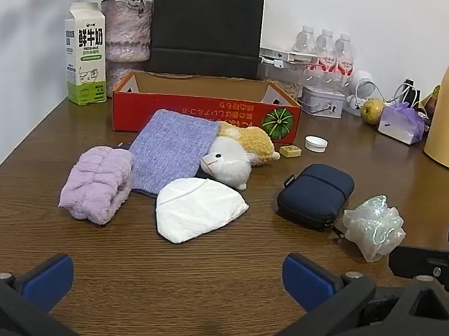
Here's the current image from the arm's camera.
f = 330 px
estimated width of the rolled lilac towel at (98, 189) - 2.7 inches
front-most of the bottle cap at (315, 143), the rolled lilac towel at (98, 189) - the rolled lilac towel
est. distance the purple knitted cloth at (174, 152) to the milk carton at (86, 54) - 15.7 inches
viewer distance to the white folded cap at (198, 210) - 13.2 inches
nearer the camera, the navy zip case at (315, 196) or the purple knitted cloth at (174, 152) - the navy zip case
